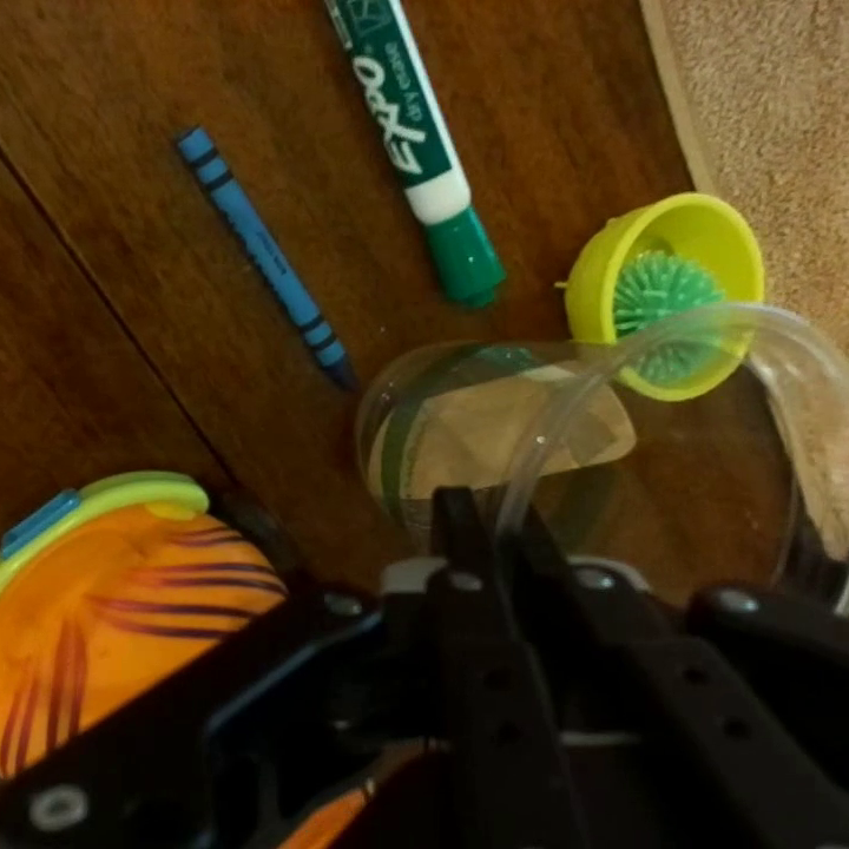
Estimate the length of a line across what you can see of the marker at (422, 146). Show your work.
Real span ~ 1.7 cm
Opposite edges: (389, 160), (450, 135)
Apparent span = sqrt((450 - 389)**2 + (160 - 135)**2) = 66 px
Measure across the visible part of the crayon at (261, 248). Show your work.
Real span ~ 8.4 cm
Opposite edges: (186, 132), (353, 389)
Apparent span = sqrt((353 - 186)**2 + (389 - 132)**2) = 306 px
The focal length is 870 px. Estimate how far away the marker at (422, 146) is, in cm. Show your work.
Depth = focal length * real span / apparent span = 870 * 1.7 / 66 = 22.4 cm
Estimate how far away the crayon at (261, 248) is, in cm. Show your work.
Depth = focal length * real span / apparent span = 870 * 8.4 / 306 = 23.9 cm
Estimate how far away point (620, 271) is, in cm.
25.3
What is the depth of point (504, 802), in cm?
7.6
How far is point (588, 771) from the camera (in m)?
0.091
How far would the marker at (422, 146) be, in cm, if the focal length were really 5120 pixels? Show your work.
Depth = focal length * real span / apparent span = 5120 * 1.7 / 66 = 131.9 cm
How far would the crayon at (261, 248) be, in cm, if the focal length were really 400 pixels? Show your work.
Depth = focal length * real span / apparent span = 400 * 8.4 / 306 = 11.0 cm
